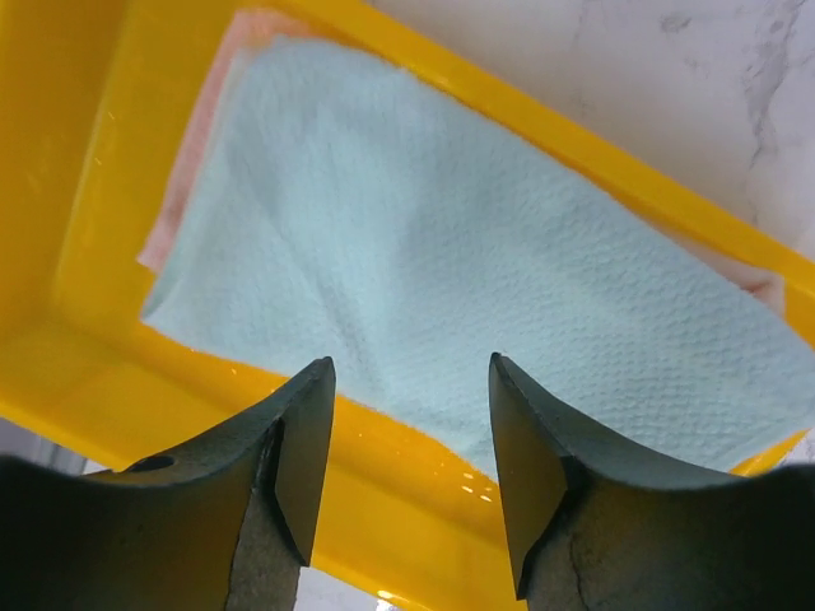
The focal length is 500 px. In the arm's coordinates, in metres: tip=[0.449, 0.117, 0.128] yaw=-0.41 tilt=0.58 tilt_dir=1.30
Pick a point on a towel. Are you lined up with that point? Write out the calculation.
Towel: at (372, 225)
Going straight down, the gripper lands at: (424, 308)
Error right in the picture ~ -0.020 m
Error up in the picture ~ 0.034 m
Picture right, in the arm's axes = (cos(yaw), sin(yaw)) = (cos(-0.41), sin(-0.41)) = (0.917, -0.399)
Picture up, in the arm's axes = (-sin(yaw), cos(yaw)) = (0.399, 0.917)
Move = error right * picture right + error up * picture up = -0.020 * (0.917, -0.399) + 0.034 * (0.399, 0.917) = (-0.005, 0.039) m
Target = tip + move = (0.449, 0.117) + (-0.005, 0.039) = (0.444, 0.156) m
Length of the move = sqrt((-0.005)**2 + 0.039**2) = 0.039 m
Lined up (within 0.02 m)? 0.039 >= 0.02, so no
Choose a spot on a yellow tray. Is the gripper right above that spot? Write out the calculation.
Yellow tray: at (99, 77)
Going straight down, the gripper lands at: (424, 308)
Error right in the picture ~ -0.161 m
Error up in the picture ~ 0.098 m
Picture right, in the arm's axes = (cos(yaw), sin(yaw)) = (cos(-0.41), sin(-0.41)) = (0.917, -0.399)
Picture up, in the arm's axes = (-sin(yaw), cos(yaw)) = (0.399, 0.917)
Move = error right * picture right + error up * picture up = -0.161 * (0.917, -0.399) + 0.098 * (0.399, 0.917) = (-0.109, 0.154) m
Target = tip + move = (0.449, 0.117) + (-0.109, 0.154) = (0.340, 0.271) m
Length of the move = sqrt((-0.109)**2 + 0.154**2) = 0.189 m
Lined up (within 0.02 m)? 0.189 >= 0.02, so no
